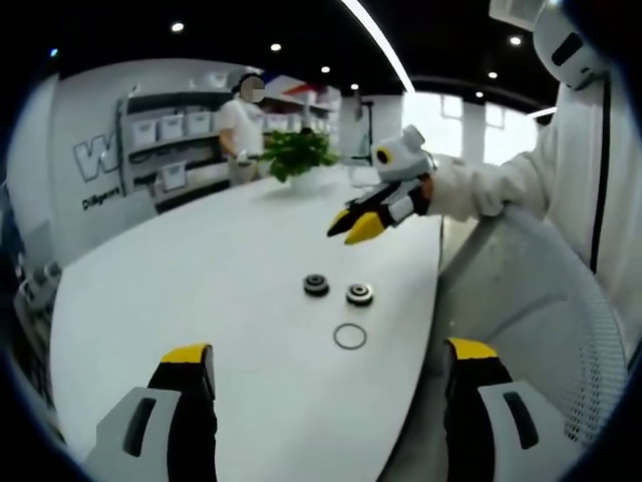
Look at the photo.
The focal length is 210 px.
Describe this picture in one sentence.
A gripper's two yellow-tipped jaws reach over a long white table holding two dark round parts and a thin ring, while a person in white holds another gripper device over the table.
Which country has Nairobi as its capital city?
Nairobi is the capital of Kenya.
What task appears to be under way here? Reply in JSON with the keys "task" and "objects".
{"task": "handling small round parts on a table with grippers", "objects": ["dark round parts", "thin ring"]}
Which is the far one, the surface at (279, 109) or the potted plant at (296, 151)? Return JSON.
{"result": "surface at (279, 109)"}
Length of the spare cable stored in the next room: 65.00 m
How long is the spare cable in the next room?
65.00 m
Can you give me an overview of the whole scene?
You are looking over a long white table with a few small round parts and a thin ring on it, and a leafy green plant towards the far end. On the right, someone in white clothing reaches over the table with a yellow-tipped gripper device, and another person stands at the far side. Shelves holding pale bins line the back wall, and bright windows and ceiling lights light the room.
